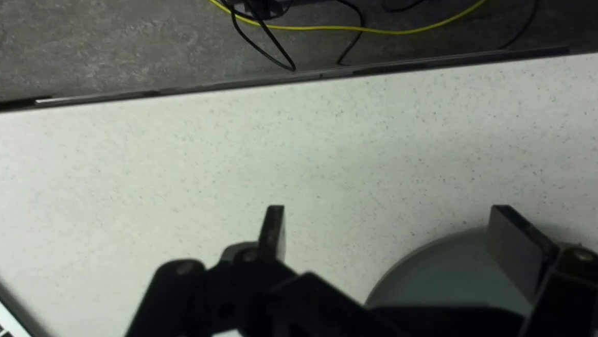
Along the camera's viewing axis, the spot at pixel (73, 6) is 1377mm out.
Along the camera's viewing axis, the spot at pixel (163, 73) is 1381mm out.
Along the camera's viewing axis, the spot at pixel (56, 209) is 444mm out.
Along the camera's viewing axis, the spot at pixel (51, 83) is 1472mm out.
